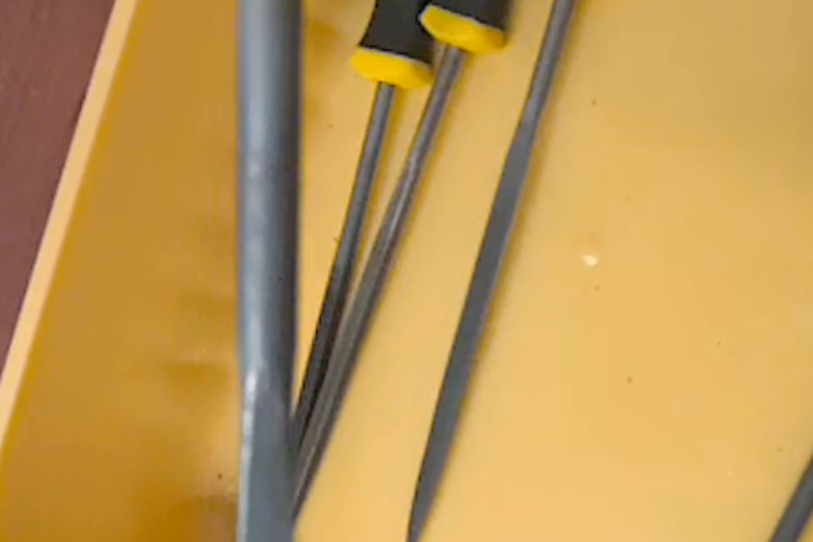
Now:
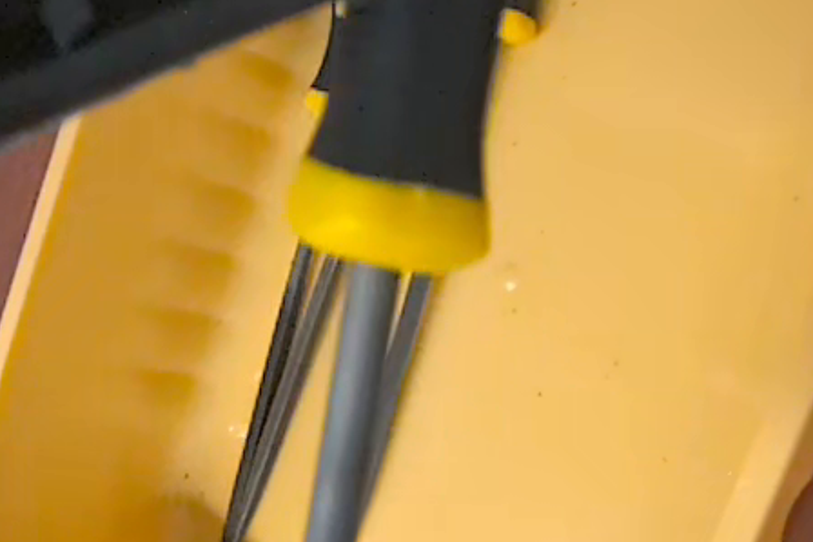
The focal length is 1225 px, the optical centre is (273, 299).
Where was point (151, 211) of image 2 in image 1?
[185, 183]
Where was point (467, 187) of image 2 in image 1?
moved
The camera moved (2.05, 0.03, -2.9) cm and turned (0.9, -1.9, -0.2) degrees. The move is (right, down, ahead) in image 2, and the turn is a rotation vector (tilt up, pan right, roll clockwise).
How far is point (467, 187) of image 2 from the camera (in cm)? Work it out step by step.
Same point in image 1: it moved, so can't triangulate
Estimated depth ≈ 9.0 cm
